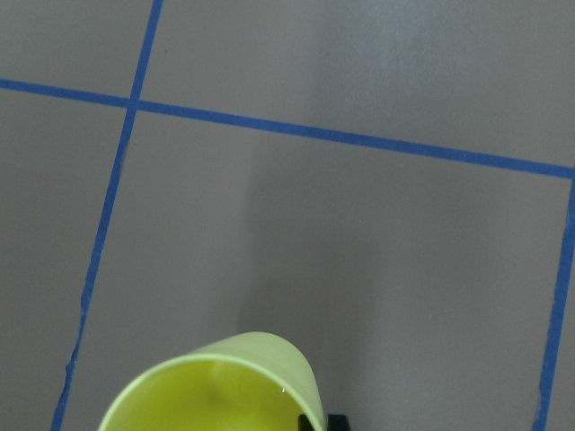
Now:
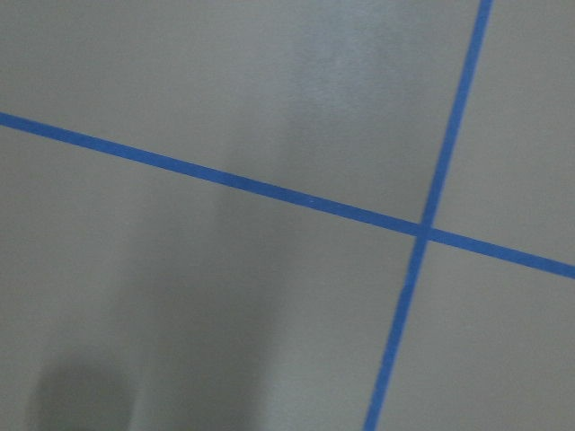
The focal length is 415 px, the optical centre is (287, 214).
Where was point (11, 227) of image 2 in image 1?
[176, 201]
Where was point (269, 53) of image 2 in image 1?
[384, 34]
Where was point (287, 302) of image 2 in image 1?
[418, 251]
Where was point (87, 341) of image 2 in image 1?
[246, 292]
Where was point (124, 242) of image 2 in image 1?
[270, 208]
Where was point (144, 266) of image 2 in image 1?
[289, 226]
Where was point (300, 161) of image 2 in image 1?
[420, 126]
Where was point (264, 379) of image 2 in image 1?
[402, 319]
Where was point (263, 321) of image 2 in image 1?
[397, 268]
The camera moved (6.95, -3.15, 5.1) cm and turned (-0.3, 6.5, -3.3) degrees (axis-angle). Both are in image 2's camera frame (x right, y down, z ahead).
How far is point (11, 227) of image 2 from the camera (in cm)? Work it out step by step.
In image 1: (176, 201)
Lens distortion: small
Corrected for the turn = (176, 201) rotated by (0.3, -6.5, 3.3) degrees = (125, 190)
Disparity in x = 125 - 11 = 114 px
Pixels from centre = 125 - 287 = -162 px
Depth = (focal length × move right - pixels from centre × move ahead) / disparity = (415 × 6.95 - (-162) × 5.1) / 114 = (2884.25 - (-826.2)) / 114 = 3710.45 / 114 = 32.5 cm
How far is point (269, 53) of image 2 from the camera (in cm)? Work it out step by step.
In image 1: (384, 34)
Lens distortion: small
Corrected for the turn = (384, 34) rotated by (0.3, -6.5, 3.3) degrees = (346, 40)
Disparity in x = 346 - 269 = 77 px
Pixels from centre = 346 - 287 = 59 px
Depth = (focal length × move right - pixels from centre × move ahead) / disparity = (415 × 6.95 - 59 × 5.1) / 77 = (2884.25 - 300.9) / 77 = 2583.35 / 77 = 33.5 cm
